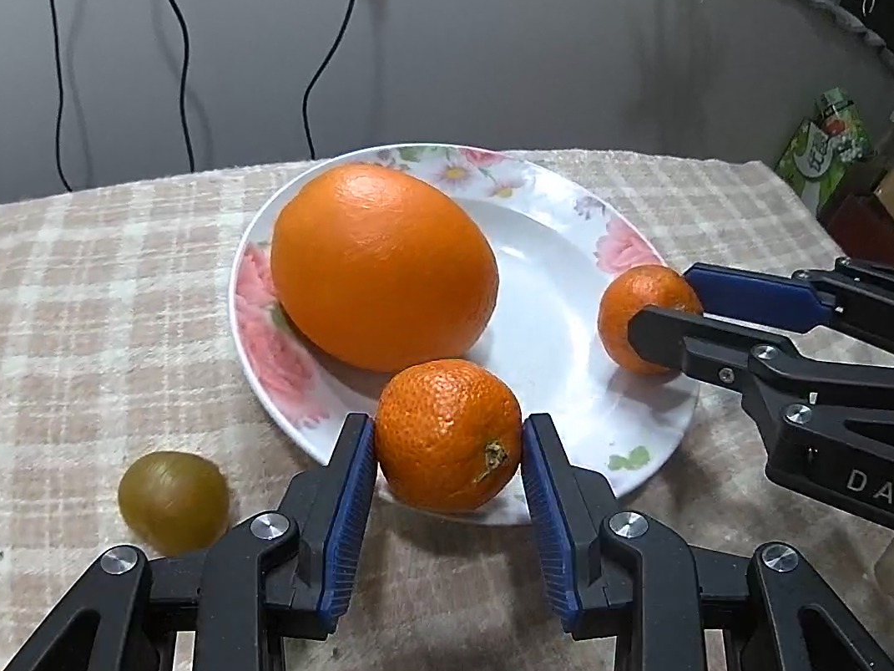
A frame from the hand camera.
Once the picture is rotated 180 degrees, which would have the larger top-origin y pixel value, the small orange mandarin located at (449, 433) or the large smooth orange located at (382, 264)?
the large smooth orange
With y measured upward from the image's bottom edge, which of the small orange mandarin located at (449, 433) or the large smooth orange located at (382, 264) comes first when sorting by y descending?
the large smooth orange
